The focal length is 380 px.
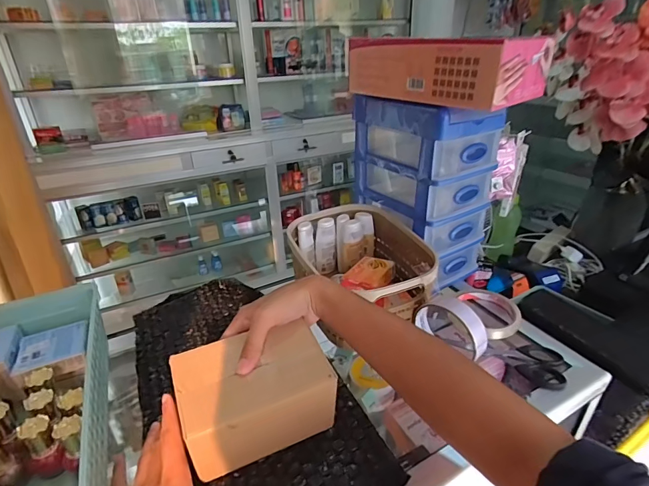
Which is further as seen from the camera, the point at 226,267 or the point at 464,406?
the point at 226,267

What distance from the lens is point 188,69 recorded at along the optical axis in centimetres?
166.0

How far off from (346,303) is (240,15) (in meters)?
1.630

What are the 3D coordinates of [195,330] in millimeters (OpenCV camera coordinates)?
(-172, 116, 505)

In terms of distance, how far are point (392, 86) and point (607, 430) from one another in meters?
0.496

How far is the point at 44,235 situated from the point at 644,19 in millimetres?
1889

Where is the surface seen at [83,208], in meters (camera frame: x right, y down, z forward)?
(-0.998, -0.142, 1.569)

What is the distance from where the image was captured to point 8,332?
1.380 feet

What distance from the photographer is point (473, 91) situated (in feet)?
1.331

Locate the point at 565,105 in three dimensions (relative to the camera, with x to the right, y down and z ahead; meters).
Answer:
(0.647, -0.371, 1.020)

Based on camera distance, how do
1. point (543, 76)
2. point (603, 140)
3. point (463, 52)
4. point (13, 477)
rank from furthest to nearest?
point (603, 140)
point (543, 76)
point (463, 52)
point (13, 477)

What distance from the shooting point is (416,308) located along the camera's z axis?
45.7cm

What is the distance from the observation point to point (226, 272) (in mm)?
2003

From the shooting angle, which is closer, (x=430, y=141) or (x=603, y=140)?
(x=430, y=141)

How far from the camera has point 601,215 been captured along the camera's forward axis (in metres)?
1.066

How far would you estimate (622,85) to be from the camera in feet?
2.821

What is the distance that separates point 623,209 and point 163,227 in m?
1.701

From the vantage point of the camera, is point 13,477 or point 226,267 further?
point 226,267

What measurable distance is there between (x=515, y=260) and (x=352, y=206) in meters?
0.687

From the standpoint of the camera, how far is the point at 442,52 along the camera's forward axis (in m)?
0.410

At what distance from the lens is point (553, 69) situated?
1.020 meters

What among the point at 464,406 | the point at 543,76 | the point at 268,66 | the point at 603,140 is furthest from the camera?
the point at 268,66

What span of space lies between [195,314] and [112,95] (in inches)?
63.52
